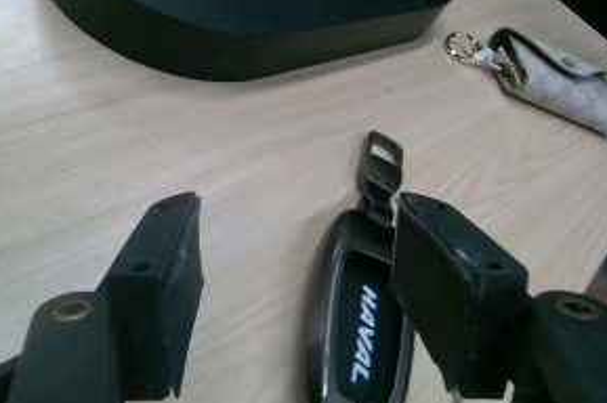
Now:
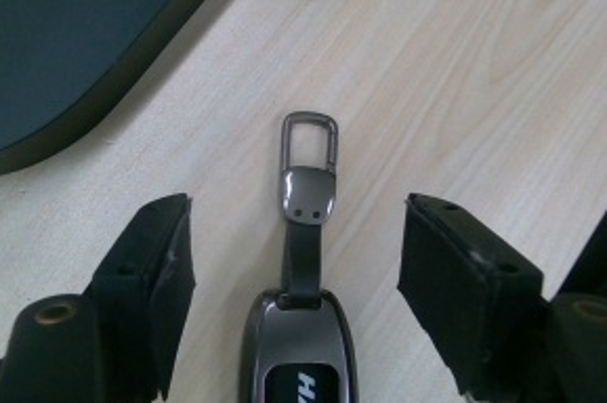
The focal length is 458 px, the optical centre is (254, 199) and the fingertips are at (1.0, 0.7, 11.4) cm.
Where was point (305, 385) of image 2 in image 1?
[368, 296]
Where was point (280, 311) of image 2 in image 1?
[361, 222]
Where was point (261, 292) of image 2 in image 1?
[344, 210]
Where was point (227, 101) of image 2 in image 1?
[331, 111]
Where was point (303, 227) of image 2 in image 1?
[378, 189]
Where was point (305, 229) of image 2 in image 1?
[379, 191]
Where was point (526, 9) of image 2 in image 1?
[515, 156]
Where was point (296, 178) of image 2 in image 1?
[376, 161]
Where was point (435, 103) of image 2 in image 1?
[463, 176]
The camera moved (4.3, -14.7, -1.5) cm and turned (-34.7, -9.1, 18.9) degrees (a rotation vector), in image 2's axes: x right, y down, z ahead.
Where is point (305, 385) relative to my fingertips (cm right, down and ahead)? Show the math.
Match in image 1: (368, 296)
Lens distortion: small
With the camera's turn undone = (368, 296) rotated by (34.7, 9.1, -18.9) degrees = (443, -56)
Shift in y = -56 - 385 = -441 px
Pixels from centre = -56 - 199 = -255 px
Depth = (focal length · move down - pixels from centre · move ahead) / shift = (458 · (-14.7) - (-255) · (-1.5)) / (-441) = (-6732.6 - 382.5) / (-441) = -7115.1 / (-441) = 16.1 cm
Right of the camera = (x - centre x) · depth / focal length = (305 - 254) · 16.1 / 458 = 1.8 cm
Down from the camera = (y - centre y) · depth / focal length = (385 - 199) · 16.1 / 458 = 6.5 cm
From the fingertips = (right, down, depth) - fingertips = (1.8, 6.5, 16.1) - (1.0, 0.7, 11.4) = (0.8, 5.8, 4.7) cm
Between the fingers? no
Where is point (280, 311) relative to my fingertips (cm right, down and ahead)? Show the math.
Match in image 1: (361, 222)
Lens distortion: small
With the camera's turn undone = (361, 222) rotated by (34.7, 9.1, -18.9) degrees = (422, -154)
Shift in y = -154 - 311 = -465 px
Pixels from centre = -154 - 199 = -353 px
Depth = (focal length · move down - pixels from centre · move ahead) / shift = (458 · (-14.7) - (-353) · (-1.5)) / (-465) = (-6732.6 - 529.5) / (-465) = -7262.1 / (-465) = 15.6 cm
Right of the camera = (x - centre x) · depth / focal length = (280 - 254) · 15.6 / 458 = 0.9 cm
Down from the camera = (y - centre y) · depth / focal length = (311 - 199) · 15.6 / 458 = 3.8 cm
From the fingertips = (right, down, depth) - fingertips = (0.9, 3.8, 15.6) - (1.0, 0.7, 11.4) = (-0.1, 3.1, 4.2) cm
Between the fingers? no
